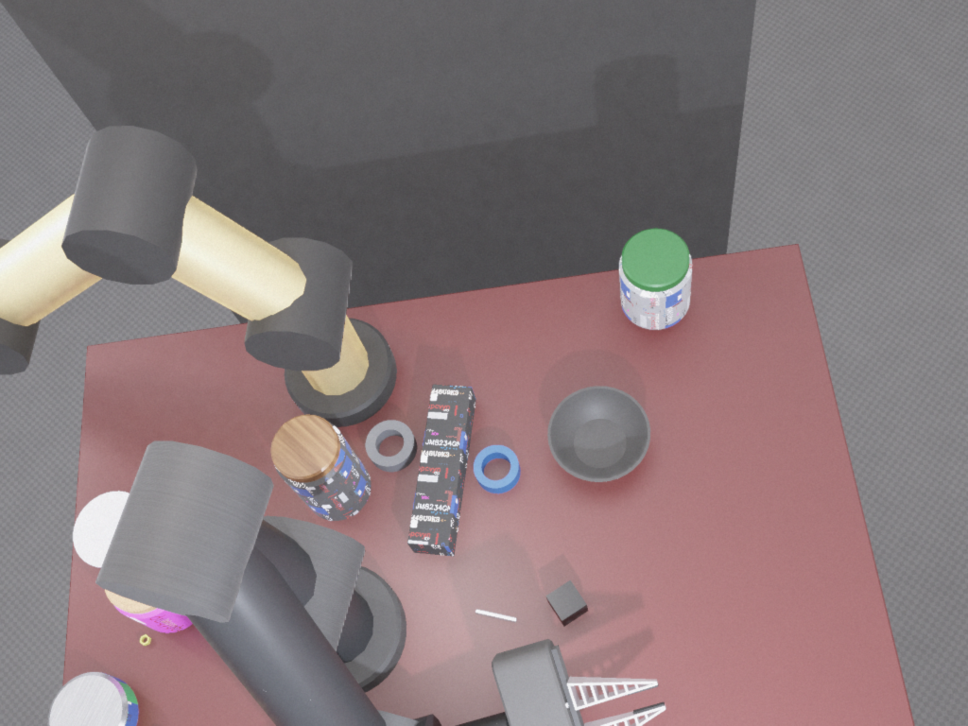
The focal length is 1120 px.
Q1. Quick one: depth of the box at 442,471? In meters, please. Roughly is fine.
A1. About 1.19m.

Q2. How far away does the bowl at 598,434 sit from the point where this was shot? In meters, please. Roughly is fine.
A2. Close to 1.22m.

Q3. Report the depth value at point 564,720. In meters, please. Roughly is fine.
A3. Around 1.01m.

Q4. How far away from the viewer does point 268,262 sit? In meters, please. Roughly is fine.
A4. It's about 1.05m away.

